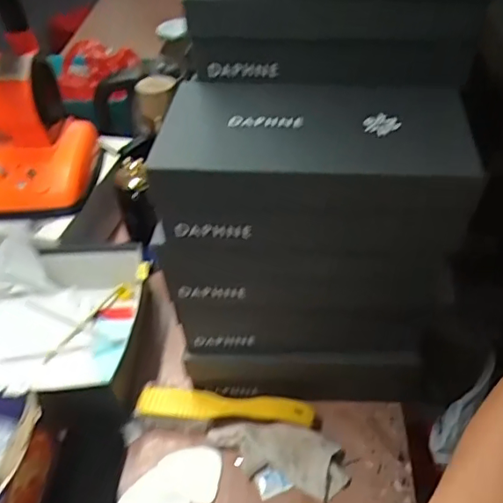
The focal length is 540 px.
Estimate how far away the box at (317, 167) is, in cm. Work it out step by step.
Opposite edges: (147, 162), (484, 173)
Physical size across the line of sight ≈ 34.5 cm
Size in the image = √((484 - 147)² + (173 - 162)²) = 337 px
Depth = focal length · physical size / size in the image = 540 · 34.5 / 337 = 55.3 cm
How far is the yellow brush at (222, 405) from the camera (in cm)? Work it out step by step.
Opposite edges: (137, 400), (315, 412)
Physical size across the line of sight ≈ 23.2 cm
Size in the image = √((315 - 137)² + (412 - 400)²) = 178 px
Depth = focal length · physical size / size in the image = 540 · 23.2 / 178 = 70.4 cm
